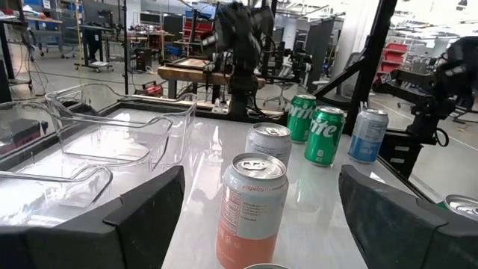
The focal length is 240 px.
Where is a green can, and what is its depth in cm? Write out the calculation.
Location: (327, 118)
Edges: (317, 164), (331, 107)
Size in pixels = √((331 - 317)² + (164 - 107)²) = 59 px
Real size ≈ 12.9 cm
Depth = focal length × real size / size in pixels = 240 × 12.9 / 59 = 52.5 cm
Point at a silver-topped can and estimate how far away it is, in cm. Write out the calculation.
Location: (267, 140)
Edges: (248, 133), (291, 148)
Size in pixels = √((291 - 248)² + (148 - 133)²) = 46 px
Real size ≈ 6.5 cm
Depth = focal length × real size / size in pixels = 240 × 6.5 / 46 = 33.9 cm
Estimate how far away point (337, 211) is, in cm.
38.7
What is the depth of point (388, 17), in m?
0.685
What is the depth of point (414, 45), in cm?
346.8
